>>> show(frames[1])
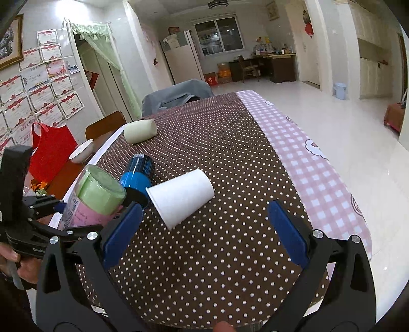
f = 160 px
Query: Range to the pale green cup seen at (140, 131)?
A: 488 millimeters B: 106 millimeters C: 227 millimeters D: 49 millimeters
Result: A: 488 millimeters
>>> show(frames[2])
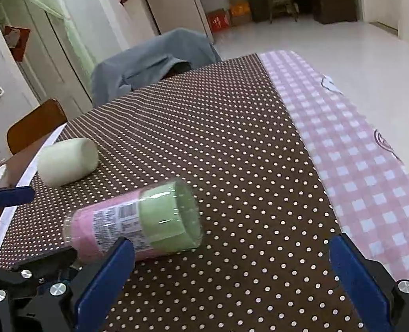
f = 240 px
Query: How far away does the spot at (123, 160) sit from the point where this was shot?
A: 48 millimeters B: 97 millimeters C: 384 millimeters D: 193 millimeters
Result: C: 384 millimeters
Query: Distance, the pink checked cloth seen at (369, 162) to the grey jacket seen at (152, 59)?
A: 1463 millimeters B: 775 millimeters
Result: B: 775 millimeters
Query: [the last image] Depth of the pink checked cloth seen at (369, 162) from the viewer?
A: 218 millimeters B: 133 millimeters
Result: A: 218 millimeters
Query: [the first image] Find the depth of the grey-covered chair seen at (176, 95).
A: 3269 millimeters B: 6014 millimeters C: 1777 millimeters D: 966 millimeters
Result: D: 966 millimeters
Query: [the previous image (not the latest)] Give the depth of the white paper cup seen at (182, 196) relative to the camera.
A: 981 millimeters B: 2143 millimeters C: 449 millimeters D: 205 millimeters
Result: D: 205 millimeters
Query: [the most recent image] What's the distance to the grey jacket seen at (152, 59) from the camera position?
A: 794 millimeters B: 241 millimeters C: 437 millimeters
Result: A: 794 millimeters
